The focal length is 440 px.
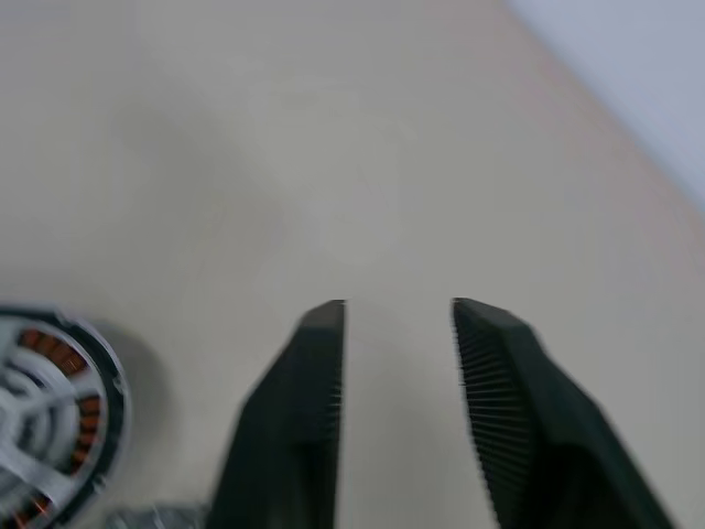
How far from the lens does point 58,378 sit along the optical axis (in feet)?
0.560

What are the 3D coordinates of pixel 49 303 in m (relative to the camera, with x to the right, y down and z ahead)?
(-0.133, 0.018, 0.192)

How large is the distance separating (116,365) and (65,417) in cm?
2.5

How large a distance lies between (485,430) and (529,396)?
1.6 centimetres

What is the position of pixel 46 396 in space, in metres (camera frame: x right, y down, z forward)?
(-0.117, 0.051, 0.167)

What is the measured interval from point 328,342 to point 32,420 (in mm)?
155

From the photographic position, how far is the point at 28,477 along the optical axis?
0.516 ft

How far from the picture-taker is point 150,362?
0.197m

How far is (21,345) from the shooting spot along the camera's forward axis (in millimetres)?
170

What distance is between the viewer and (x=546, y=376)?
0.066m

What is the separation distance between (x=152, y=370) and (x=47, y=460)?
49mm

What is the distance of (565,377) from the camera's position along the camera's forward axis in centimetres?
6.7

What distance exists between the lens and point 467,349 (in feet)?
0.293

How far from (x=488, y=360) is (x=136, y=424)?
6.59 inches

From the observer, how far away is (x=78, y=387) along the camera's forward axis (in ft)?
0.563

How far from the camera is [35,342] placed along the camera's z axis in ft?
0.564

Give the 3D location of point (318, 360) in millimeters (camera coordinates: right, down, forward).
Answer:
(-4, 15, 69)
